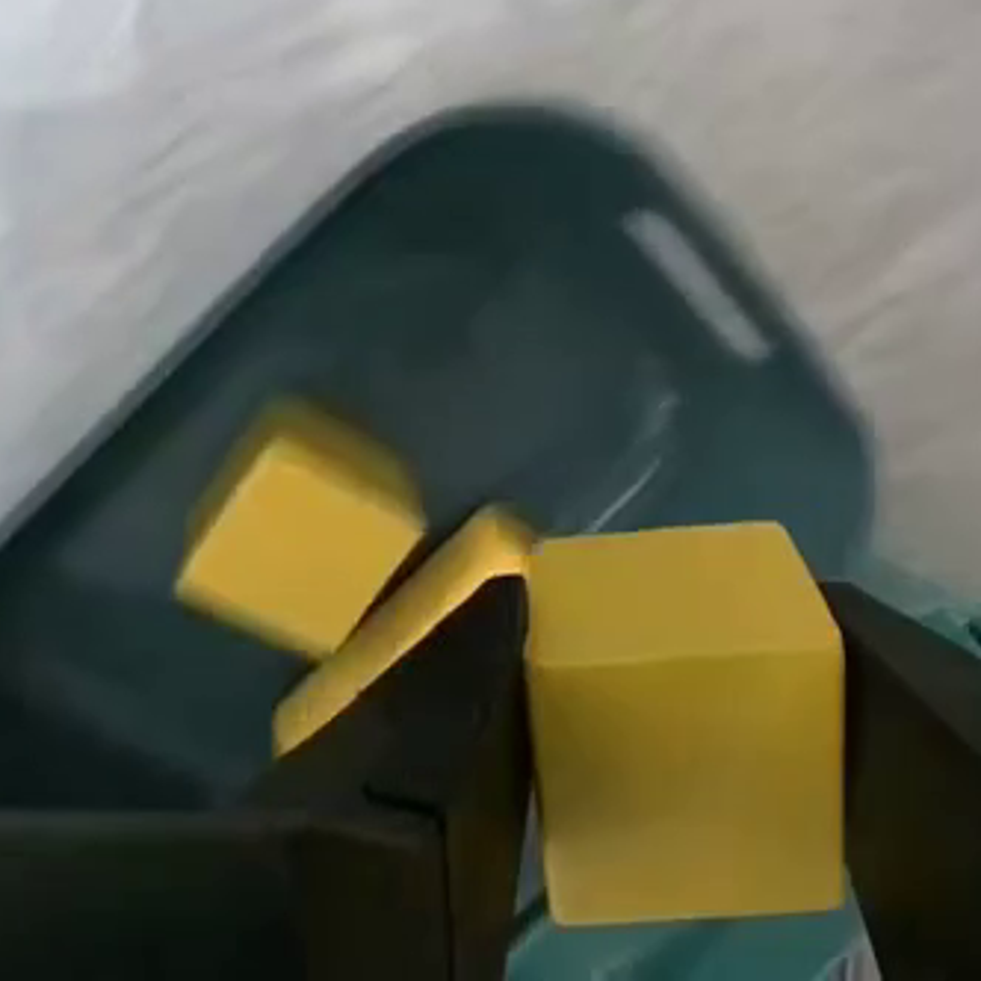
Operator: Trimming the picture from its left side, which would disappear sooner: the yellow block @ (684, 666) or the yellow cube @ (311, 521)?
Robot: the yellow cube
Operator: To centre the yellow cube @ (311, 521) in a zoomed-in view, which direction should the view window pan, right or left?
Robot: left
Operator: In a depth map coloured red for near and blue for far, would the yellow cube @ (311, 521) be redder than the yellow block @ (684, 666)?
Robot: no
